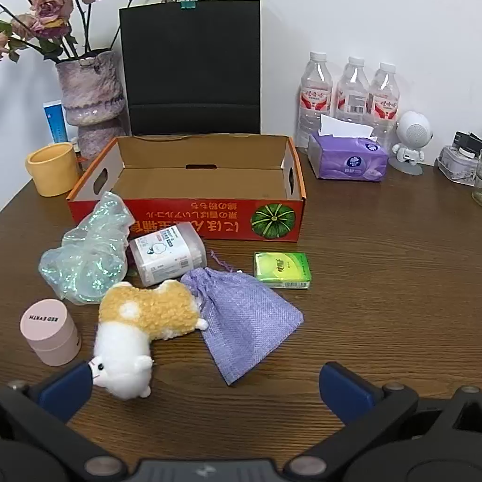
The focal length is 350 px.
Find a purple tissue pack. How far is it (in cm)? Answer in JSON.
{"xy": [335, 158], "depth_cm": 56.5}
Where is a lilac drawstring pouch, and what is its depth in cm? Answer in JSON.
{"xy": [249, 318], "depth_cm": 33.5}
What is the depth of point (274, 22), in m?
0.538
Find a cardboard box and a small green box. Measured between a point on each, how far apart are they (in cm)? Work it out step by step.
Cardboard box: pixel (233, 185), depth ≈ 59.2 cm
Small green box: pixel (278, 270), depth ≈ 40.9 cm
Difference across the image ≈ 15.9 cm
Depth difference = 59.2 - 40.9 = 18.3 cm
Total distance = √(difference across the image² + depth difference²) = √(15.9² + 18.3²) = 24.2 cm
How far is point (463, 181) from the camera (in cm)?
60.4
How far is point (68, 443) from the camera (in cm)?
6.1
